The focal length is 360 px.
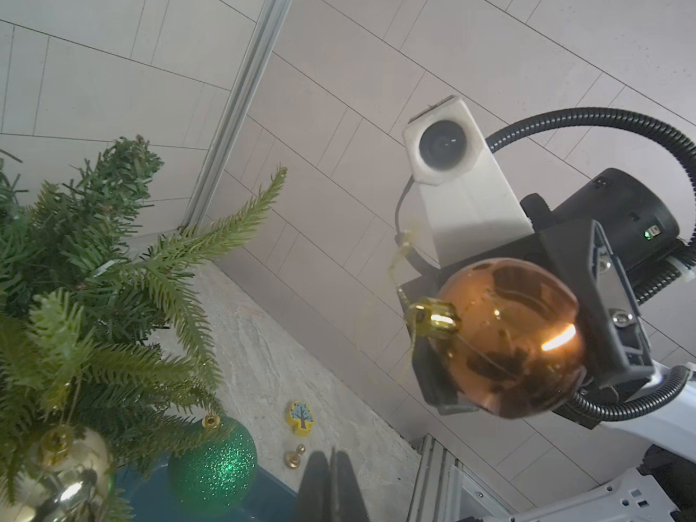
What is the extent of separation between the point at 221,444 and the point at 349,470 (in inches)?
6.64

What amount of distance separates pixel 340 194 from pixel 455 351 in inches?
24.91

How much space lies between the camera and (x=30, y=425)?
14.3 cm

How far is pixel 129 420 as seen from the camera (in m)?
0.21

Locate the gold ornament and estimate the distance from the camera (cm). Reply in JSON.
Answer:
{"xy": [43, 499], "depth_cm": 13.9}

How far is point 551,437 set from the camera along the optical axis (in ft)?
2.28

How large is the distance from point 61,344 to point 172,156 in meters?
0.67

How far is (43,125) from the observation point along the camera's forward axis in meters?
0.47

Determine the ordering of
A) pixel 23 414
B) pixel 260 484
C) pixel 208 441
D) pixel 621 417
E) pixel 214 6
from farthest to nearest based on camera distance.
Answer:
1. pixel 214 6
2. pixel 260 484
3. pixel 621 417
4. pixel 208 441
5. pixel 23 414

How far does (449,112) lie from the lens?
17.8 cm

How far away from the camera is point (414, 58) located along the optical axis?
0.63 metres

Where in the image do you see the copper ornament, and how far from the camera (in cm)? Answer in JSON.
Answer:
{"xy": [510, 336], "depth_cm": 11.2}

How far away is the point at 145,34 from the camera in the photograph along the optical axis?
51.2cm

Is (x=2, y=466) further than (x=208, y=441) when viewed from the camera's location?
No

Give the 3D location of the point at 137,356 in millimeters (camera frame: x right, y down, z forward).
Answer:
(-104, 44, 169)

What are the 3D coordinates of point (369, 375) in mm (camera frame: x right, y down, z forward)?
(44, 238, 792)

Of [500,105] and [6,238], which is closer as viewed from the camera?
[6,238]

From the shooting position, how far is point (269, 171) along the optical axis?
76.5cm

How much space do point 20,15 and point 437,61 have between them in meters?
0.58
